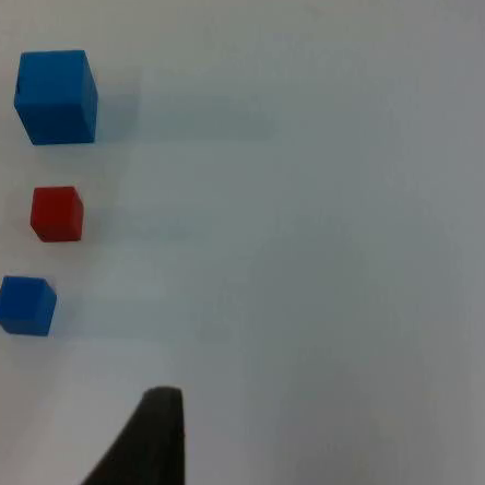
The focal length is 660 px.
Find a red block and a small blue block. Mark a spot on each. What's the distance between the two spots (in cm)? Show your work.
Red block: pixel (57, 206), depth ≈ 46.9 cm
Small blue block: pixel (26, 304), depth ≈ 43.6 cm
Gap in the image plane ≈ 6.7 cm
Depth gap = 46.9 - 43.6 = 3.3 cm
Distance = √(gap in the image plane² + depth gap²) = √(6.7² + 3.3²) = 7.5 cm
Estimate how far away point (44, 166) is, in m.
0.52
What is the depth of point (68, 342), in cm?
45.3
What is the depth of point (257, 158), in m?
0.51
